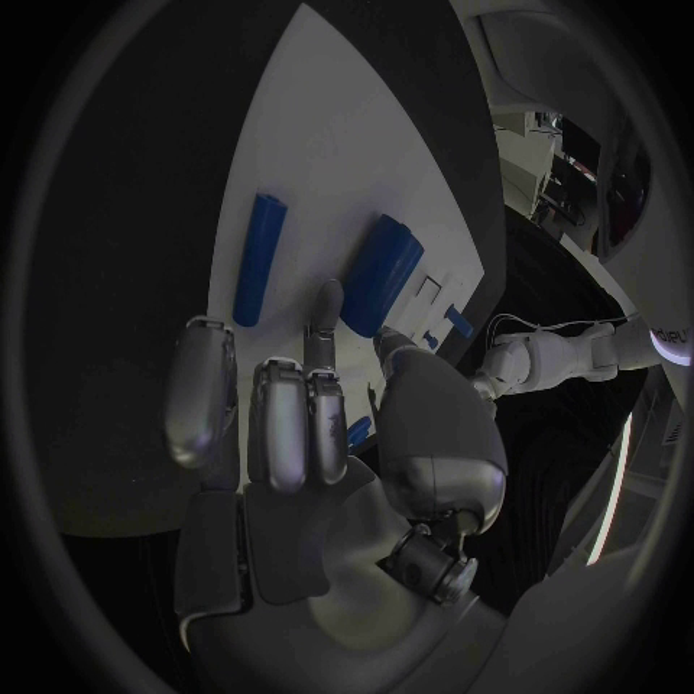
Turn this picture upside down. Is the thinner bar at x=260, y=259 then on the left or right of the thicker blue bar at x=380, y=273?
right
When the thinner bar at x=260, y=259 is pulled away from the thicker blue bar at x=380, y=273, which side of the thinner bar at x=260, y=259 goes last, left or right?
right
